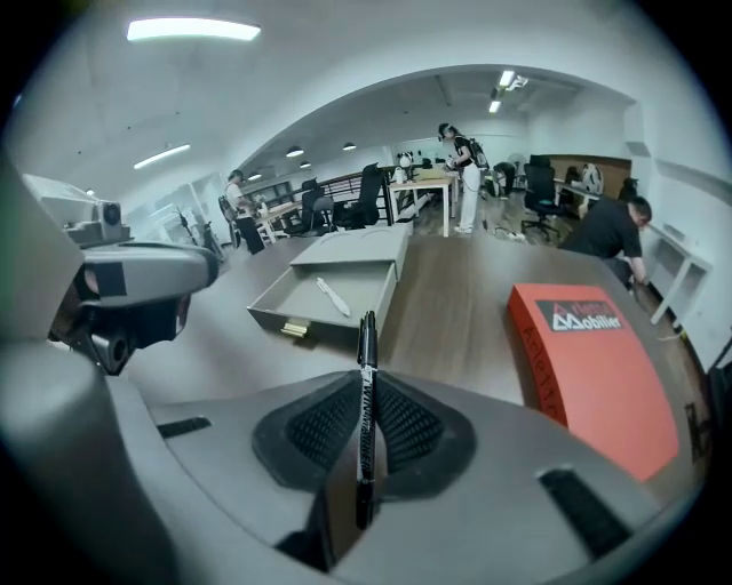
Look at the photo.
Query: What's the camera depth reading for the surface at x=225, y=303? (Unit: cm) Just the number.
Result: 38.1
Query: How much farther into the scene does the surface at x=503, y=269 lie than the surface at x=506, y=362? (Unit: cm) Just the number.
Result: 12.5
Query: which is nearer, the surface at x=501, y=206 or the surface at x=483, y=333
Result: surface at x=483, y=333
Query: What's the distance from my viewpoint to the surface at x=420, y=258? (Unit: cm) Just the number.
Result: 36.0
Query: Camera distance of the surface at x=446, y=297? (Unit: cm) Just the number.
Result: 25.4
